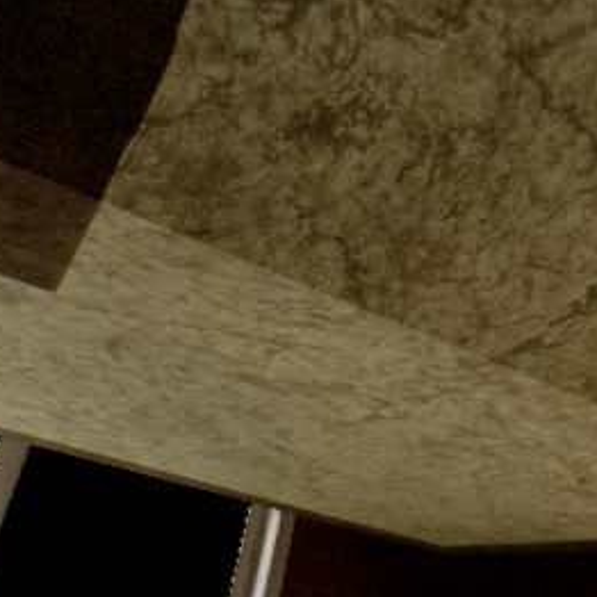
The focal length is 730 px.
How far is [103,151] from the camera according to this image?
1.13m

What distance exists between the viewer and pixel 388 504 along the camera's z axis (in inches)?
117

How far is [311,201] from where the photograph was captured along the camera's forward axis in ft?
3.94

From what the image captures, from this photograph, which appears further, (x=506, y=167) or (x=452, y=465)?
(x=452, y=465)

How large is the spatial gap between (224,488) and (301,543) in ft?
1.85

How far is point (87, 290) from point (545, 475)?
4.61ft

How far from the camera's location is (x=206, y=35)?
1.04m

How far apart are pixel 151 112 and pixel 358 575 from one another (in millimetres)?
3138

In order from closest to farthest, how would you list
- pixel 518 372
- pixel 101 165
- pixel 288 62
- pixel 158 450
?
pixel 288 62
pixel 101 165
pixel 518 372
pixel 158 450

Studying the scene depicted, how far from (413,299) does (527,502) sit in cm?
146

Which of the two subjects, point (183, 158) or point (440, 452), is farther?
point (440, 452)

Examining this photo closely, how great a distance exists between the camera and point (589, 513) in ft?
8.01

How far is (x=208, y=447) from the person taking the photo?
2642mm

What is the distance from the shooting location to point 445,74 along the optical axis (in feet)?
3.57

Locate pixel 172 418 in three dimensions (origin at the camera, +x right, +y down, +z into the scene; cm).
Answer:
(-39, 38, 235)

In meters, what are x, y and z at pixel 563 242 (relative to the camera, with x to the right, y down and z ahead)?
(0.48, -0.10, 1.27)

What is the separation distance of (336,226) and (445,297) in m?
0.26

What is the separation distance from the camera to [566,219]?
49.1 inches

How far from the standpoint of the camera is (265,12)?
1.03m

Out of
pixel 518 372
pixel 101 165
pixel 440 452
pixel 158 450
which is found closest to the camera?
pixel 101 165

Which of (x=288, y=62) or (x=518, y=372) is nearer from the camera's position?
(x=288, y=62)

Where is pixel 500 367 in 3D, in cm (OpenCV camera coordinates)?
(41, 14, 145)

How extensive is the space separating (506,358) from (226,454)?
1499 millimetres
